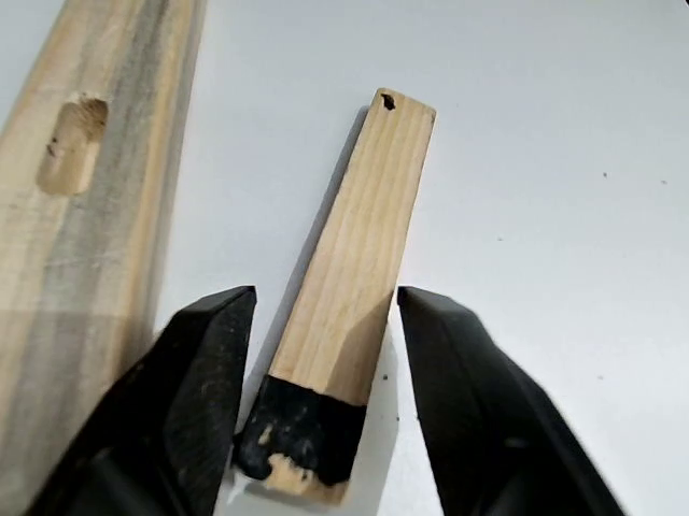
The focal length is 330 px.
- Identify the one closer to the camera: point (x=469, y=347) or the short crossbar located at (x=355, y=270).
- Point (x=469, y=347)
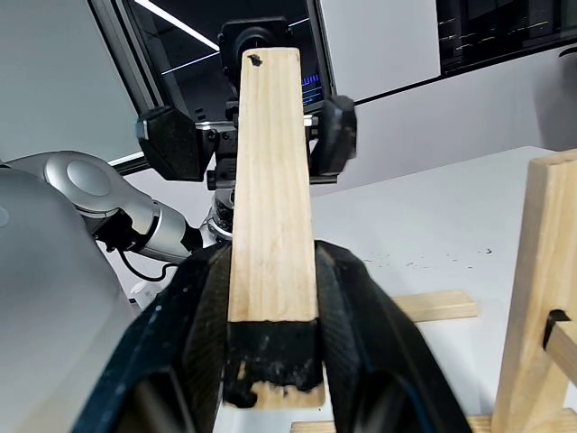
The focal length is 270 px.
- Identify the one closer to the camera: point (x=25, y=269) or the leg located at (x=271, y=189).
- The leg located at (x=271, y=189)
